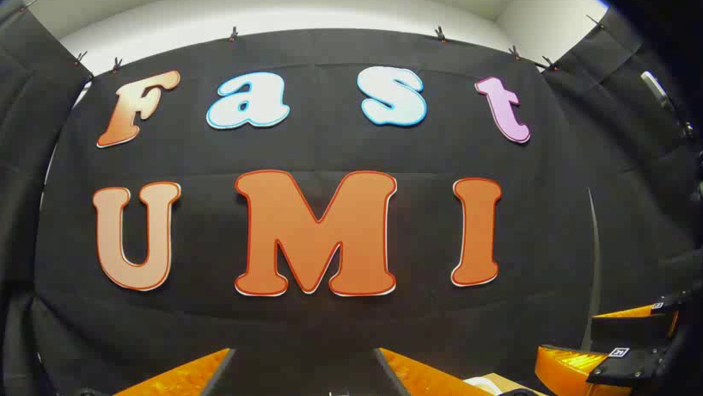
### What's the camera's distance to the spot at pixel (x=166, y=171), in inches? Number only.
24.1

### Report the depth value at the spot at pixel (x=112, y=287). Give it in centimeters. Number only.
51.8

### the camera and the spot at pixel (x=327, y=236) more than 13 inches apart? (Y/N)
Y.

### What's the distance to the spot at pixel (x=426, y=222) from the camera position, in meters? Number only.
0.663

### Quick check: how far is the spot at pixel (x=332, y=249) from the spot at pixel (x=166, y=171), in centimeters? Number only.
50.0

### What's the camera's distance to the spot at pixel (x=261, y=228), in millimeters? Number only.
591

